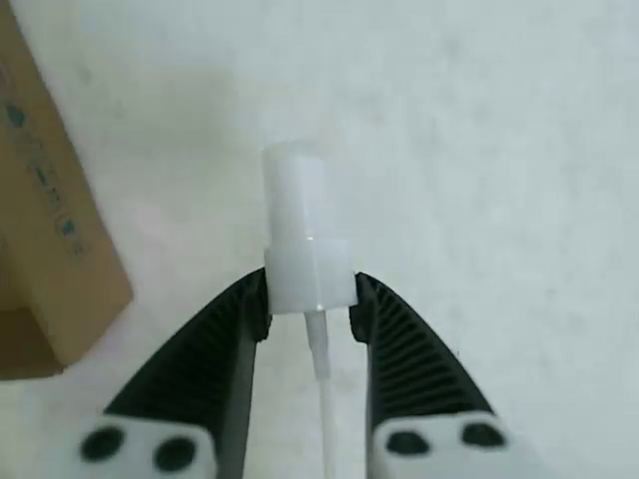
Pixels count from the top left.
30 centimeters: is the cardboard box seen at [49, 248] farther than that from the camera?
No.
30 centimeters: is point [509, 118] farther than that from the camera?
No.
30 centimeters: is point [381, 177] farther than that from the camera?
No.
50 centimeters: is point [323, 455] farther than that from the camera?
No.
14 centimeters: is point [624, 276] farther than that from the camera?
Yes.
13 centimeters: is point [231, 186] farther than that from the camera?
Yes.
